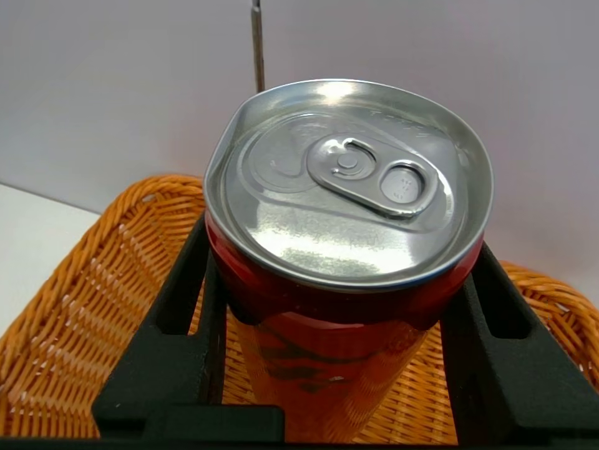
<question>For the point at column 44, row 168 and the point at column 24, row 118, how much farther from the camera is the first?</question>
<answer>Estimated 0.045 meters.</answer>
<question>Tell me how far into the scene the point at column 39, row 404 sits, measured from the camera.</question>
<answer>It's 0.208 meters away.</answer>
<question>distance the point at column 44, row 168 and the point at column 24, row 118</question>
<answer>0.055 meters or so.</answer>
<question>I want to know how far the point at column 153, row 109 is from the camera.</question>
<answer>0.240 meters.</answer>
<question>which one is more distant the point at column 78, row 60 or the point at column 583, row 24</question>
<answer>the point at column 78, row 60</answer>
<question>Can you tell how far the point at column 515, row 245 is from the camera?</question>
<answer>Its depth is about 0.235 meters.</answer>
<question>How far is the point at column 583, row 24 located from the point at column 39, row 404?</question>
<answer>Estimated: 0.296 meters.</answer>
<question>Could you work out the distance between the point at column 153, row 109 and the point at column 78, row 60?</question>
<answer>The distance is about 0.048 meters.</answer>
